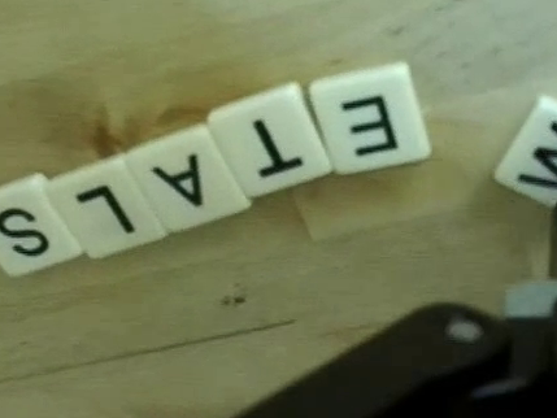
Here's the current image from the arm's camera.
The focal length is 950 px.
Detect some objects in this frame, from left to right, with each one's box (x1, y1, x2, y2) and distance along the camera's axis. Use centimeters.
- white letter tile: [48, 157, 167, 258], 18.7 cm
- white letter tile: [123, 125, 251, 232], 18.3 cm
- white letter tile: [208, 83, 331, 199], 17.7 cm
- white letter tile: [309, 62, 431, 174], 17.4 cm

